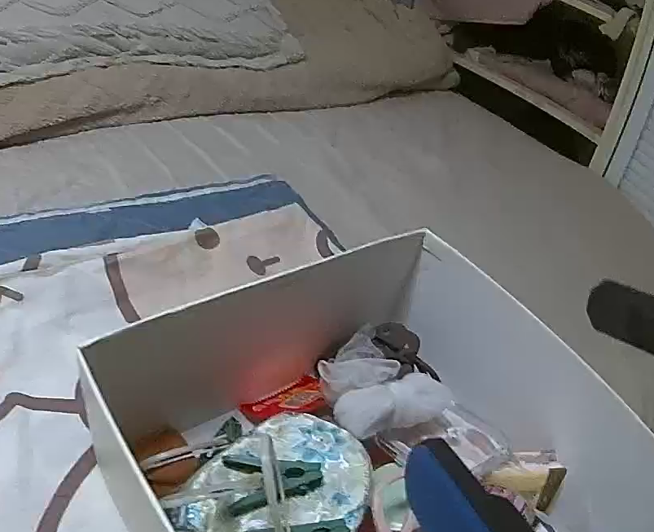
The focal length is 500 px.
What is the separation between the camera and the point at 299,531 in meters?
0.214

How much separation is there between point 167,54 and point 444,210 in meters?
0.480

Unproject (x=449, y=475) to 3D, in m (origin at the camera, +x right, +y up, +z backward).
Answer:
(0.027, -0.042, -0.097)

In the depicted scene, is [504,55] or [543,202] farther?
[504,55]

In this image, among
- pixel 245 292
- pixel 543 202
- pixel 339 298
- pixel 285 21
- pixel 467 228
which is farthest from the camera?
pixel 285 21

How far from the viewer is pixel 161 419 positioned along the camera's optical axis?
0.284m

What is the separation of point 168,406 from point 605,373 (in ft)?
1.542

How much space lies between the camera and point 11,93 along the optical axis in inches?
22.61

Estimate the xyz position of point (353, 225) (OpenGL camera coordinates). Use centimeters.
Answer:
(3.3, 4.8, -59.7)

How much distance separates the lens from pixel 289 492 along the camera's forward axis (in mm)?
234

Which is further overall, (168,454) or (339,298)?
(339,298)

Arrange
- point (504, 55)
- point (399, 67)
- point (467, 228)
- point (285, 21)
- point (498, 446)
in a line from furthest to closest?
1. point (504, 55)
2. point (399, 67)
3. point (285, 21)
4. point (467, 228)
5. point (498, 446)

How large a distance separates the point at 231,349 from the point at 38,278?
7.22 inches

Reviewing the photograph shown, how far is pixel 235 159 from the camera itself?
66.6cm

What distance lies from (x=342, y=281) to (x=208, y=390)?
0.367 ft

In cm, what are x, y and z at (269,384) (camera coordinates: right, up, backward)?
(-3.9, -8.2, -34.4)

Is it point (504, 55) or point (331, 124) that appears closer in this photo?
point (331, 124)

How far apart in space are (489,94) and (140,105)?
859 millimetres

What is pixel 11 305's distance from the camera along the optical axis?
1.083ft

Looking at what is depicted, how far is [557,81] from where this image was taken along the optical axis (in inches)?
41.94

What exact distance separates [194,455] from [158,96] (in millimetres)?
597

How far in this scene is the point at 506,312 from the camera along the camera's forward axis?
333mm

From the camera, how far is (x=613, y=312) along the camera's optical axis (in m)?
0.163
